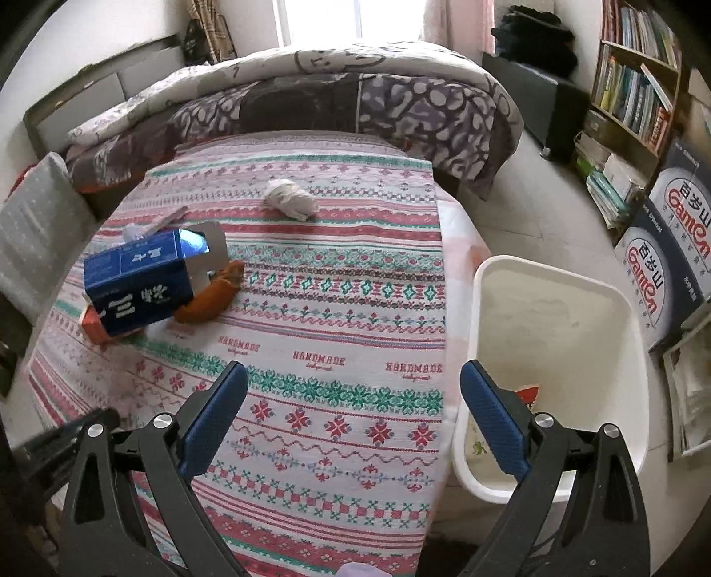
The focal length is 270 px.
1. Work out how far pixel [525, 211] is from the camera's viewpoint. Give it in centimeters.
68.8 centimeters.
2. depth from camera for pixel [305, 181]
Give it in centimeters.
33.4 centimeters.
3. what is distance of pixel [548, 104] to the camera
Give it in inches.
28.1 inches.
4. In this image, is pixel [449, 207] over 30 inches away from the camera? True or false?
False.
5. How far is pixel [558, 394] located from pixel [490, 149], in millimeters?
456 millimeters.
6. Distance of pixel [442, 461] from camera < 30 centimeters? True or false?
True.
